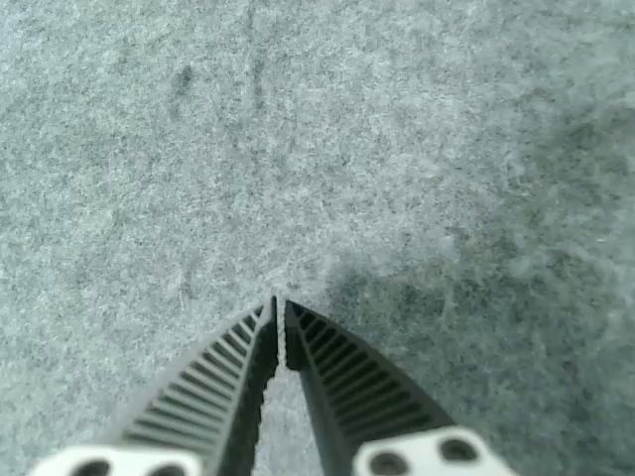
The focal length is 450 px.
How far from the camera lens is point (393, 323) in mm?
147

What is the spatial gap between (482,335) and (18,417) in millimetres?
162

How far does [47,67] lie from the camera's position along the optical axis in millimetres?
199

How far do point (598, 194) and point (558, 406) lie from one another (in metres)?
0.067

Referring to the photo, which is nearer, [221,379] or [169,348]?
[221,379]

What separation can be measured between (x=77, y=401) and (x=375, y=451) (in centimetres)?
12.7

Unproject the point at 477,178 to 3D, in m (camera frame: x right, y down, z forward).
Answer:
(0.057, -0.019, 0.152)

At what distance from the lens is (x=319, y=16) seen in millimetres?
177

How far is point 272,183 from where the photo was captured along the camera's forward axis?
0.540 ft

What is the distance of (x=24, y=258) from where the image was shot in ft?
0.571

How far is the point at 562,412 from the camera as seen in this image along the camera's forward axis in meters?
0.133

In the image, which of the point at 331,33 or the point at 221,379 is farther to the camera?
the point at 331,33

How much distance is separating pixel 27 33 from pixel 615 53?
23.9cm

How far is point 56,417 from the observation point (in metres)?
0.157

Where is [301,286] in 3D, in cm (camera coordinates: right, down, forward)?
(-0.2, 1.7, 15.1)

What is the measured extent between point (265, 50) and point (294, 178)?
5.6cm

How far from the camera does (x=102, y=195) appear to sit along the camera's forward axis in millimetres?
177

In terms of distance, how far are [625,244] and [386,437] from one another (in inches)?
4.28

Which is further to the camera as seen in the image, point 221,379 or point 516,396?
point 516,396

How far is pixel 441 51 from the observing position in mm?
166

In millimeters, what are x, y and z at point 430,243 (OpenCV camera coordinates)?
(41, 3, 149)
